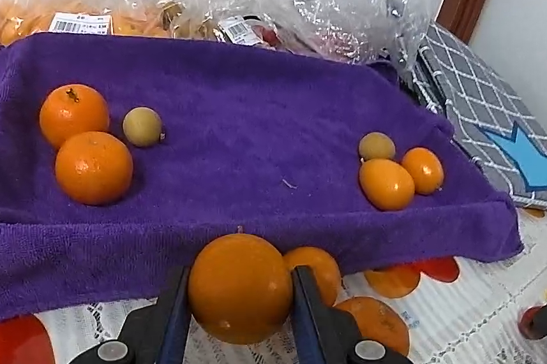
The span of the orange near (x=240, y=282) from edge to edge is 2.9 centimetres.
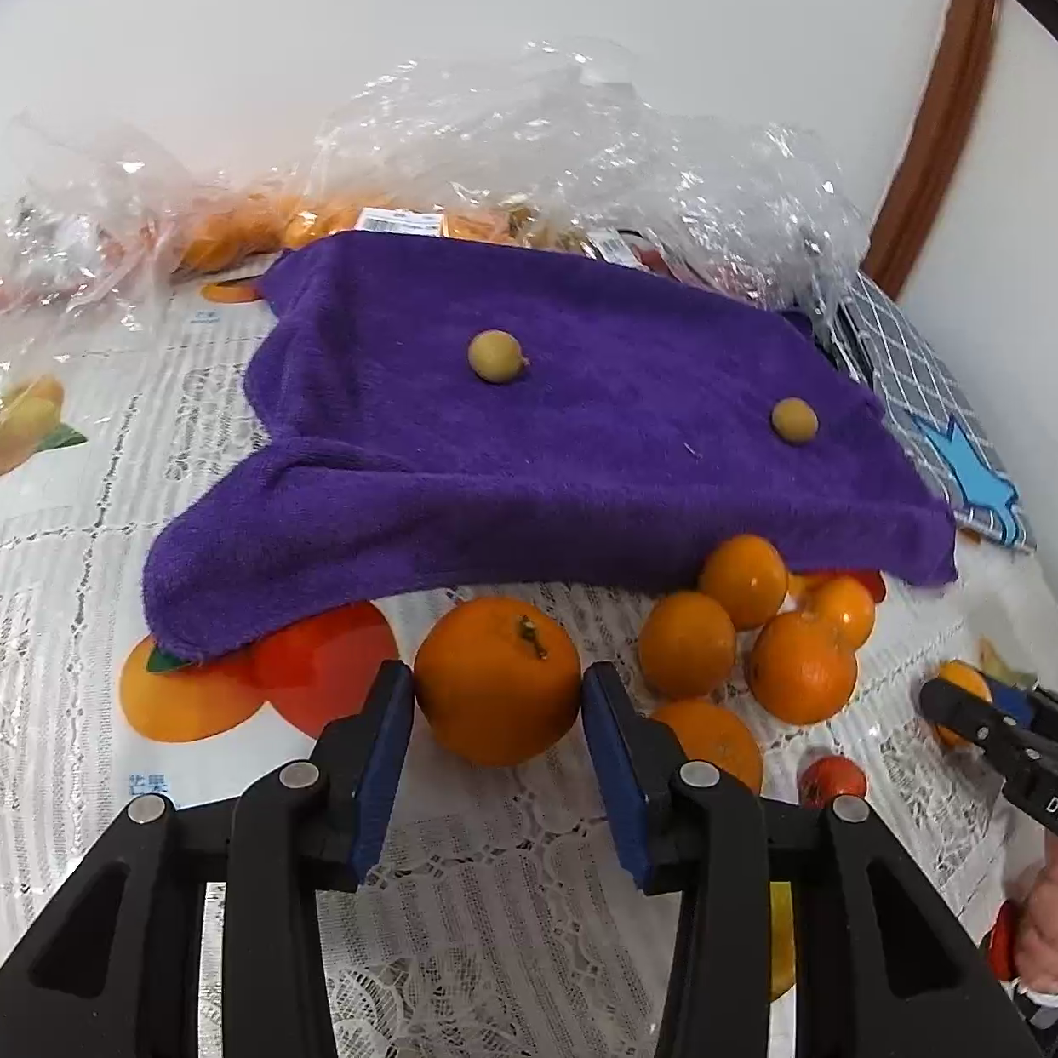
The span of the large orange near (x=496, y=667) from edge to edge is 3.6 centimetres.
